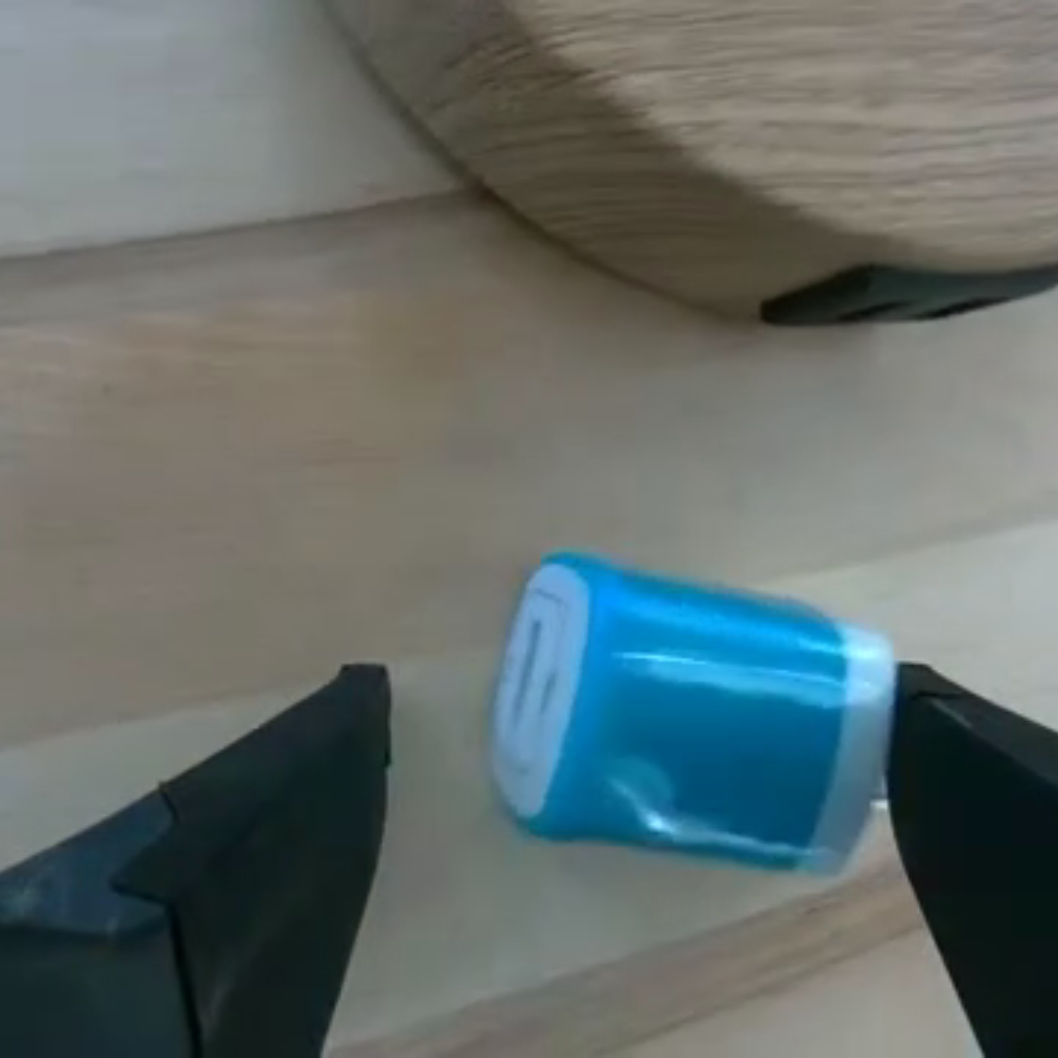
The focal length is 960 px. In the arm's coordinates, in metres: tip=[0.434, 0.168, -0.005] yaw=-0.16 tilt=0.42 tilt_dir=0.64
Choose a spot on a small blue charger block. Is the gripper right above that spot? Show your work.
Small blue charger block: at (689, 747)
Spot straight below the gripper: (637, 704)
Error right in the picture ≈ -0.003 m
Error up in the picture ≈ 0.001 m
Picture right, in the arm's axes = (cos(yaw), sin(yaw)) = (cos(-0.16), sin(-0.16)) = (0.987, -0.159)
Picture up, in the arm's axes = (-sin(yaw), cos(yaw)) = (0.159, 0.987)
Move = error right × picture right + error up × picture up = -0.003 × (0.987, -0.159) + 0.001 × (0.159, 0.987) = (-0.003, 0.001) m
Goal = tip + move = (0.434, 0.168) + (-0.003, 0.001) = (0.431, 0.169) m
Length of the move = √((-0.003)² + 0.001²) = 0.003 m
Lined up (within 0.02 m)? 0.003 < 0.02, so yes
